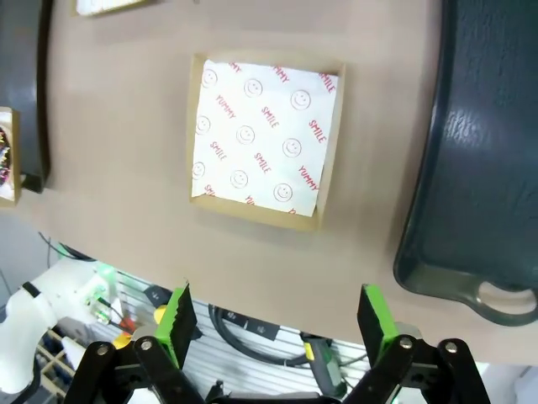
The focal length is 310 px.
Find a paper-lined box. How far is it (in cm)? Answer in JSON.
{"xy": [266, 141], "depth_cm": 27.4}
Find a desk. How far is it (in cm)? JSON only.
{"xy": [127, 126], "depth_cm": 31.2}
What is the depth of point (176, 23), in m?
0.253
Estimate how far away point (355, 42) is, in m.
0.220
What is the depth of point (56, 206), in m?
0.408
